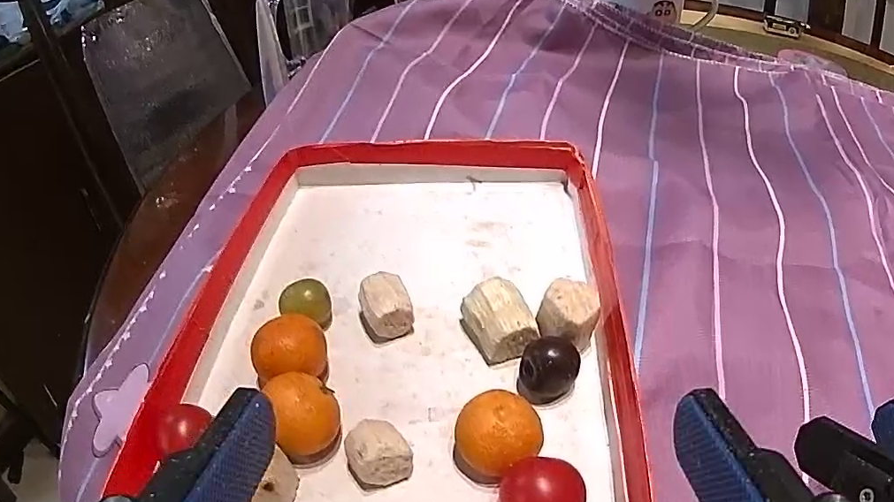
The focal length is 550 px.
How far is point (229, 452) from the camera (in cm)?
8.9
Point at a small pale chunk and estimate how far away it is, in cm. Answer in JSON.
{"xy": [378, 452], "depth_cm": 19.0}
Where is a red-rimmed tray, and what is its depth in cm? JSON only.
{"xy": [616, 322], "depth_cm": 23.5}
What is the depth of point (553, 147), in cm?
35.0
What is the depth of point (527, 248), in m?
0.31
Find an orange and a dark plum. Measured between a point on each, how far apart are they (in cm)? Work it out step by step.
Orange: pixel (499, 434), depth: about 19.0 cm
Dark plum: pixel (550, 370), depth: about 22.4 cm
Offset in the image plane: about 2.8 cm
Depth offset = 22.4 - 19.0 = 3.4 cm
Straight-line distance = sqrt(offset in the image plane^2 + depth offset^2) = sqrt(2.8^2 + 3.4^2) = 4.4 cm
